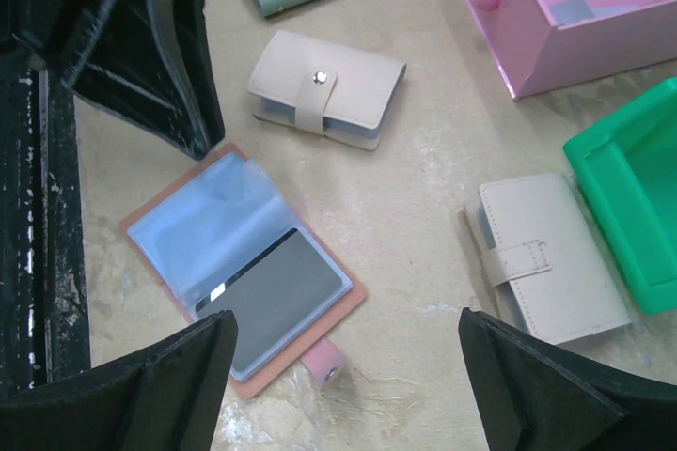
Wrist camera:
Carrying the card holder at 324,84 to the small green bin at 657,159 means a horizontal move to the right in the frame.
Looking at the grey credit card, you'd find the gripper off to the right in this shot.
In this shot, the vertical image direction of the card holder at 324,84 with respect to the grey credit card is up.
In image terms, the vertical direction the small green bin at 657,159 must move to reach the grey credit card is down.
